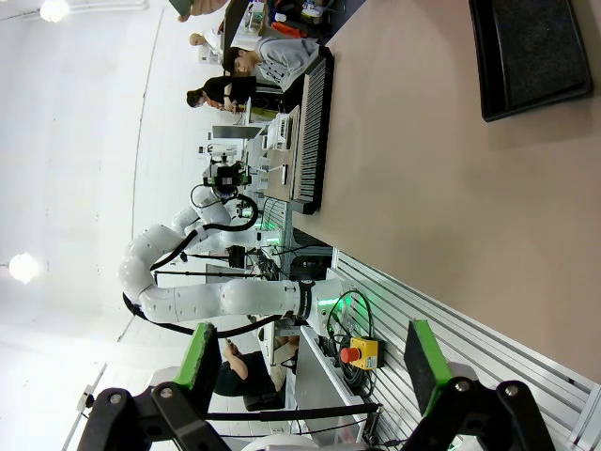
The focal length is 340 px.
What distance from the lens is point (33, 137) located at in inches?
160.94

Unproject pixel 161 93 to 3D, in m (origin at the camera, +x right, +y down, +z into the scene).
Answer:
(-2.126, -2.116, 4.488)

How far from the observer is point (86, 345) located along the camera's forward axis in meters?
3.91

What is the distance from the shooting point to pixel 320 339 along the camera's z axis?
114.3cm

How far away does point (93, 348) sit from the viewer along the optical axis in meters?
3.91

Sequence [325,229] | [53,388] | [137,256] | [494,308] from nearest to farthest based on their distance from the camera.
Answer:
[494,308] < [325,229] < [137,256] < [53,388]

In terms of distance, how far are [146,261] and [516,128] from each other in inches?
39.73

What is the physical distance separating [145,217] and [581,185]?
17.521 feet

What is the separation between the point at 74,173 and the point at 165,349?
3079mm

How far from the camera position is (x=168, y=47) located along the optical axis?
4.35 m

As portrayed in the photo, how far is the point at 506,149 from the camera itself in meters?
0.30

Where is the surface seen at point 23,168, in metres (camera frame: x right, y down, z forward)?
(-4.610, -1.080, 4.129)

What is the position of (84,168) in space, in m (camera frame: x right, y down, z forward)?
(-3.387, -1.020, 4.448)

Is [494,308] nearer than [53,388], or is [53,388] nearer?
[494,308]

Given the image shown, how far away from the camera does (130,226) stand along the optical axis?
4.80m

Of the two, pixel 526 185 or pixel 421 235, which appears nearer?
pixel 526 185

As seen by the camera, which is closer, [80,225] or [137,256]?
[137,256]

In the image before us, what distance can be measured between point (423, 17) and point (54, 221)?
5.83 m

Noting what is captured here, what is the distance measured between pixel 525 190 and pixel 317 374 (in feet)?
3.29

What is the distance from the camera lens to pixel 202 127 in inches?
186.10

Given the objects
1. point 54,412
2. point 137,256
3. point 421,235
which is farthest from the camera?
point 54,412

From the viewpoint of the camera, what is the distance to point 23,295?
4442 mm

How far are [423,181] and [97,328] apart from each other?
5468 millimetres
